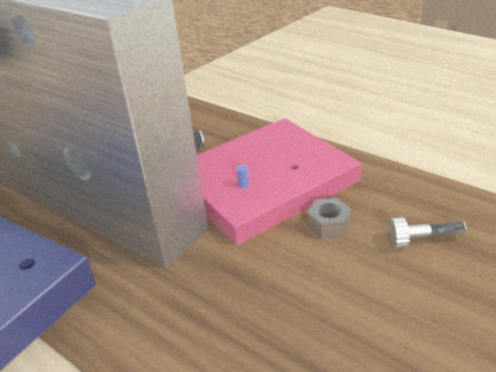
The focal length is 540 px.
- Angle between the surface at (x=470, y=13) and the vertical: 0 deg
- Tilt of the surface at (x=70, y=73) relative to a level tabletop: 90 deg
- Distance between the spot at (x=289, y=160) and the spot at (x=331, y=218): 54 mm
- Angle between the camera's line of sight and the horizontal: 36 deg
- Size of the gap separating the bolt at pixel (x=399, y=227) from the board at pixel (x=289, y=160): 42 mm
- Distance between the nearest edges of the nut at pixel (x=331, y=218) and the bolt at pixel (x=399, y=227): 20 mm
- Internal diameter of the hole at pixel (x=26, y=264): 7 mm
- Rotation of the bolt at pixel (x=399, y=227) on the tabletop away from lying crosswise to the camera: 3 deg
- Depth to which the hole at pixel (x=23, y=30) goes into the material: 6 mm
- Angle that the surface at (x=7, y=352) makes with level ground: 90 deg
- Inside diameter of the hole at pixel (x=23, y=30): 14 mm
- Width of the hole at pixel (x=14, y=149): 10 mm
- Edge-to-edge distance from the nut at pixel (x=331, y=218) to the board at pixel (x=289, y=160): 7 mm
